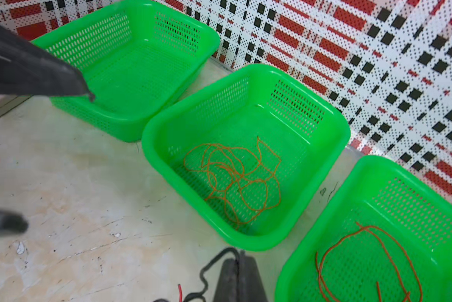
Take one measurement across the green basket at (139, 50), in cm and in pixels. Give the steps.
True size ≈ 27.8 cm
Edge pixels: (58, 28), (182, 92)
Size in pixels = sqrt((182 - 58)^2 + (92 - 28)^2) = 140 px
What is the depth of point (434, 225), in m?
0.47
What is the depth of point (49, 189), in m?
0.40
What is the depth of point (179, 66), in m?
0.67
